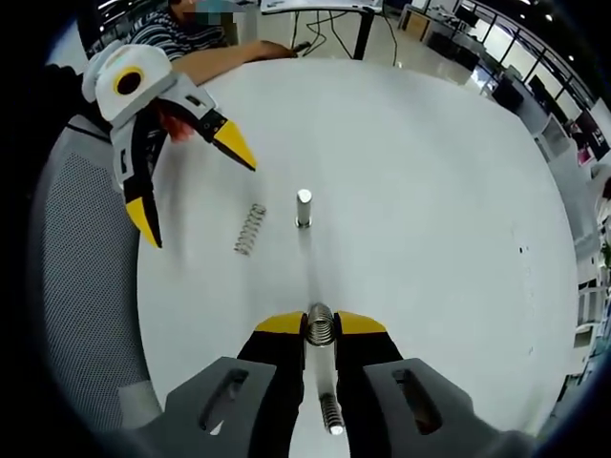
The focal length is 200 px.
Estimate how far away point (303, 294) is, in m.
0.18
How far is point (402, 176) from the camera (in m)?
0.23
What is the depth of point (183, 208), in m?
0.20
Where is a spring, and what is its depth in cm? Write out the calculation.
Location: (253, 221)
Edges: (241, 253), (260, 205)
Size in pixels = sqrt((260 - 241)**2 + (253 - 205)**2) = 52 px
Real size ~ 5.4 cm
Distance from the camera = focal length * real size / size in pixels = 200 * 5.4 / 52 = 20.8 cm
